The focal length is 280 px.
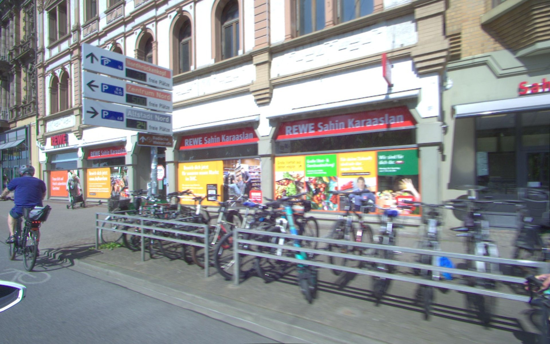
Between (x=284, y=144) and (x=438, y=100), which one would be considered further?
(x=284, y=144)

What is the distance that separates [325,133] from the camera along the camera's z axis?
26.8ft

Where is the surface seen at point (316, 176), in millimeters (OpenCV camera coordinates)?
(1229, -19, 8315)

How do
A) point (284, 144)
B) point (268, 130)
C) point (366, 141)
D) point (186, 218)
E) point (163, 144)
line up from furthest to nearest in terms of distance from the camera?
point (366, 141)
point (284, 144)
point (268, 130)
point (163, 144)
point (186, 218)

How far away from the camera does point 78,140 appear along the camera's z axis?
15761 mm

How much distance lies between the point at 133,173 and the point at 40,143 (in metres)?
10.0

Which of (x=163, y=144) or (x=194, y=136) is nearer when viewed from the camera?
(x=163, y=144)

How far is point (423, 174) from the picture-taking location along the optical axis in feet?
21.7

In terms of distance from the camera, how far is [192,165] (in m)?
11.2

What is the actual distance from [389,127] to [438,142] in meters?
1.22

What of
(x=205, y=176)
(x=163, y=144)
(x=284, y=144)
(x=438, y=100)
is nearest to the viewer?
(x=438, y=100)

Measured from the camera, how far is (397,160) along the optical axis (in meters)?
7.13

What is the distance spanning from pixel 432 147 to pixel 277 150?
14.9 ft

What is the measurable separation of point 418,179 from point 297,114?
367cm

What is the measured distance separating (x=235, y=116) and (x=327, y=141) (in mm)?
5168

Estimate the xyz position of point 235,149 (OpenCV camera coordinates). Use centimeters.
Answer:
(-183, -121, 1277)

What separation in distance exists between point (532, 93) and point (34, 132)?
25644mm

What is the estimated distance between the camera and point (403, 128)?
7.01 metres

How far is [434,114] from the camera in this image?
21.3 ft

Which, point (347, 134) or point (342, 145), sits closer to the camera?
point (347, 134)

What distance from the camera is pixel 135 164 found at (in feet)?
43.0

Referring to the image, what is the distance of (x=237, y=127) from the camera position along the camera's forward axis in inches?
387

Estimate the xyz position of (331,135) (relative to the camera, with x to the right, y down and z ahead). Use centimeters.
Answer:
(159, -114, 804)
